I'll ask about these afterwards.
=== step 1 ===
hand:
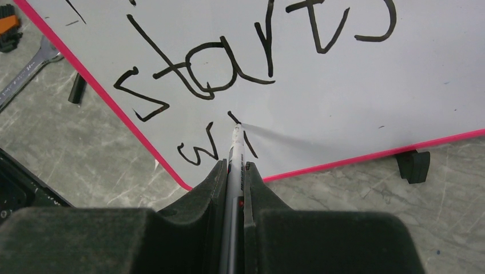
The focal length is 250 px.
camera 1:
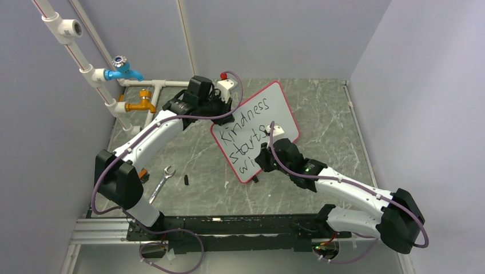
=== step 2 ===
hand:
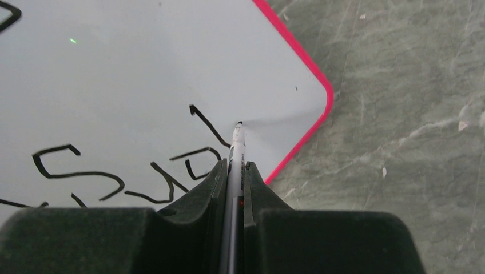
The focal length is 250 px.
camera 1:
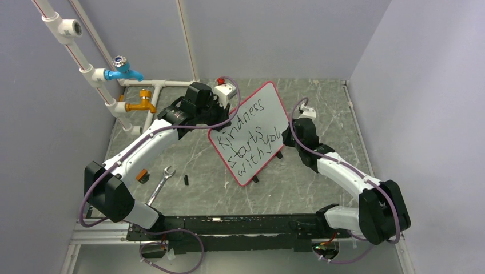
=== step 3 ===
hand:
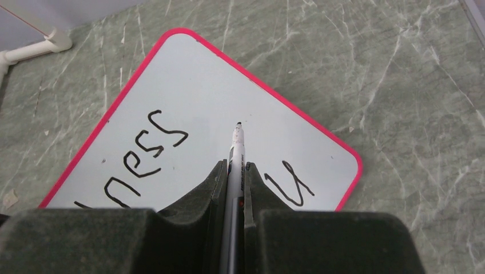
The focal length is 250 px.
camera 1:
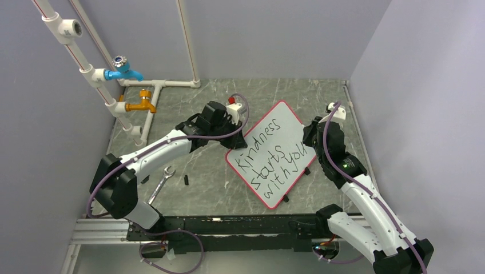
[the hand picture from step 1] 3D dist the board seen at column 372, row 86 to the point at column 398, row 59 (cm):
2.2
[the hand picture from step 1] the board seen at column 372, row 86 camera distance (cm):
16.7
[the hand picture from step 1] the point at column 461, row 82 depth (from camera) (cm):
16.4
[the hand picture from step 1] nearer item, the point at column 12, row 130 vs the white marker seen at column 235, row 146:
white marker seen at column 235, row 146
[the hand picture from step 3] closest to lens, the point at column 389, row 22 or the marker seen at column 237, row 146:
marker seen at column 237, row 146
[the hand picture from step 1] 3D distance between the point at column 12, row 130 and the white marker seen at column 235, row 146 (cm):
40.3
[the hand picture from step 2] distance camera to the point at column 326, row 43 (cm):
25.2
